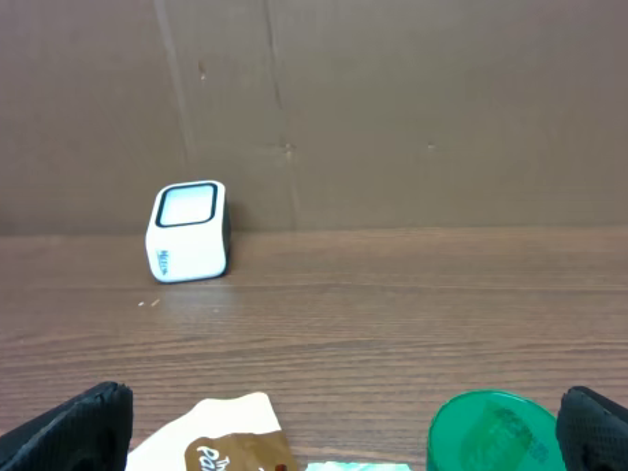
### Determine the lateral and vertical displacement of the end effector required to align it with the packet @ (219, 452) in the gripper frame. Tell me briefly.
Shift 7.8 centimetres to the left and 15.5 centimetres down.

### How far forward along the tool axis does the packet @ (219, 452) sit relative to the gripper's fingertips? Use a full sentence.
Along the gripper's pointing direction, the packet @ (219, 452) lies ahead of the fingertips by 11.9 centimetres.

